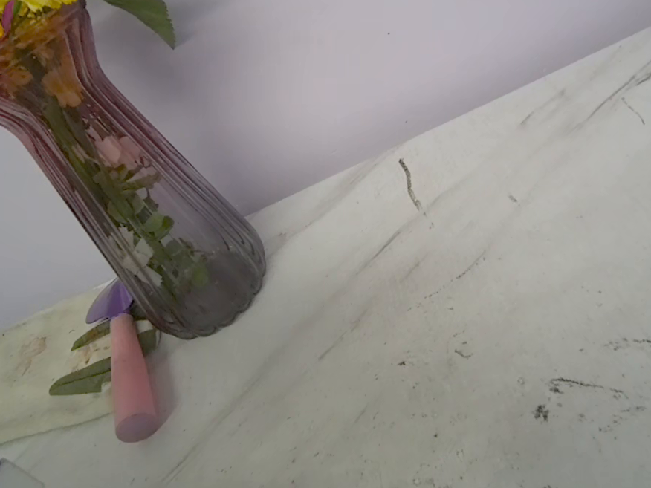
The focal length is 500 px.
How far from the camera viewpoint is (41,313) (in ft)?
1.64

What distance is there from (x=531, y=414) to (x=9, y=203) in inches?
18.30

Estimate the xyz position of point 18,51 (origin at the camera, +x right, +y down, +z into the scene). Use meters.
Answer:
(-0.152, -0.091, 0.270)

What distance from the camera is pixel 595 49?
0.43 meters

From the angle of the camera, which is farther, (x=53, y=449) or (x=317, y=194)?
(x=317, y=194)

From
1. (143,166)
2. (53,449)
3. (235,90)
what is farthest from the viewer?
(235,90)

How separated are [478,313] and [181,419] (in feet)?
0.68

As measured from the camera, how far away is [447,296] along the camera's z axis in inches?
12.46

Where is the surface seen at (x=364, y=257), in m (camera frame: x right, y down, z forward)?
(0.031, 0.009, 0.375)

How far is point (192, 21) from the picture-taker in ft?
1.33

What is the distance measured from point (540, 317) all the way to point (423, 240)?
106 mm

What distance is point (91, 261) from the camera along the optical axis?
1.690 feet

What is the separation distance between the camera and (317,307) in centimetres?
36.2

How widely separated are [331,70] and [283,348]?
224mm

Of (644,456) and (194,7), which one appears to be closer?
(644,456)

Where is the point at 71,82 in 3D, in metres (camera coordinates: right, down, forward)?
(-0.140, -0.085, 0.299)

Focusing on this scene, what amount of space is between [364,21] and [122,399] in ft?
1.06

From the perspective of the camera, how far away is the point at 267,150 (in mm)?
466

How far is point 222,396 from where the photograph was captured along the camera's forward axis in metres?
0.35

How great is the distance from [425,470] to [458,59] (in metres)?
0.32

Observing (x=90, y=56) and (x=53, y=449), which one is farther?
(x=53, y=449)

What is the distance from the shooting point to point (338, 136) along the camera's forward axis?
46.3 centimetres

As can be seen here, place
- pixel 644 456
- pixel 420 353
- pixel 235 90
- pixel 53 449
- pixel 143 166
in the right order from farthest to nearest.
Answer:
pixel 235 90
pixel 53 449
pixel 143 166
pixel 420 353
pixel 644 456
